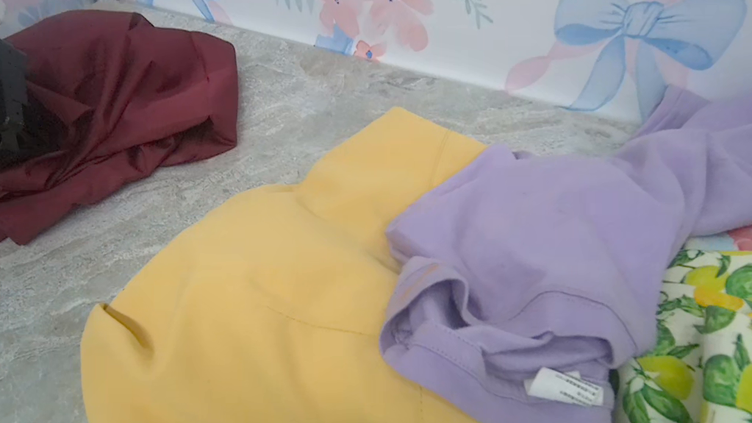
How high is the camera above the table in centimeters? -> 28.3 centimetres.
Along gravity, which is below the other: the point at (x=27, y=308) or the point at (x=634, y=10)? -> The point at (x=27, y=308).
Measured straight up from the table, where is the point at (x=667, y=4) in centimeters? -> 8.7 centimetres.
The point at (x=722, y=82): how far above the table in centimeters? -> 3.6 centimetres.
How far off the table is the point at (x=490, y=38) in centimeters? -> 3.3 centimetres.
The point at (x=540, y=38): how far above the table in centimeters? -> 4.2 centimetres.
